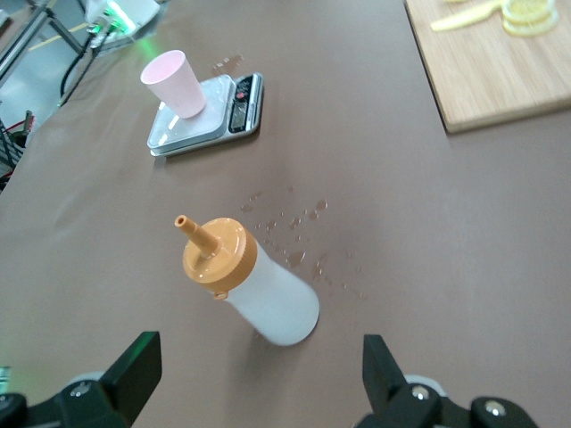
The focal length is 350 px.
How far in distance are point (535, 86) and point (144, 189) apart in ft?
1.87

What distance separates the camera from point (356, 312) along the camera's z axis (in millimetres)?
350

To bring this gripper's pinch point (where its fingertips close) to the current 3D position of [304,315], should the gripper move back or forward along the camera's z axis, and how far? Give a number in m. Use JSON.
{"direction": "forward", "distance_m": 0.172}

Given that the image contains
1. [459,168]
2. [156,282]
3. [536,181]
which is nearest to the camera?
[536,181]

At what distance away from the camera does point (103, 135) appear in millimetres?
726

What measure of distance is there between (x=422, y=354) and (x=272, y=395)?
0.15m

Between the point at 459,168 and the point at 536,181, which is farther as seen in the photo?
the point at 459,168

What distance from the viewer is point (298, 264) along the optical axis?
40.2 cm

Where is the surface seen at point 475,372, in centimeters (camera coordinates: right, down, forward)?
(15.8, 13.3, 28.9)

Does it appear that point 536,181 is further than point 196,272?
Yes

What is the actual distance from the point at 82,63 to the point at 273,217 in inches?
34.91

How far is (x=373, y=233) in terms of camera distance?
1.279 ft

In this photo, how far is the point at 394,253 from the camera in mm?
368

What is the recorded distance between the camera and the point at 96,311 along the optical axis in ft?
1.56

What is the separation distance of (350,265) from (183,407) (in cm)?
23.3

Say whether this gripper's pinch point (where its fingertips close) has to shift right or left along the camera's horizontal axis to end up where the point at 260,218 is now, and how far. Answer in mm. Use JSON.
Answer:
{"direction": "left", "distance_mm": 26}

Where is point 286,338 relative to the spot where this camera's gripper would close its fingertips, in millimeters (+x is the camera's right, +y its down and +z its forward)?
(10, 61, 175)

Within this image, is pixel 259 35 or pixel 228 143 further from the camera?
pixel 259 35

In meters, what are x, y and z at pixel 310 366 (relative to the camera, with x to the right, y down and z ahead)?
(0.022, 0.149, 0.339)

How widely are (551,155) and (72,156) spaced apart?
0.82 metres

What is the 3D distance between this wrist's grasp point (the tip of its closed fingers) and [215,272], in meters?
0.08

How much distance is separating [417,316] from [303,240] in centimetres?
15.3

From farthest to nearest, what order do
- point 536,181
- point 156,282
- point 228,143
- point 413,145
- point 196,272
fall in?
point 228,143 > point 156,282 > point 413,145 > point 536,181 > point 196,272

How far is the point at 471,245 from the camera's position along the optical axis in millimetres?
344

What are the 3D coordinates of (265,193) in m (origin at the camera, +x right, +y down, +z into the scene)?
(-0.031, -0.031, 0.479)

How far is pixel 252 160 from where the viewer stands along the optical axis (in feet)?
1.71

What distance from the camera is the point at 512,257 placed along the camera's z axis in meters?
0.33
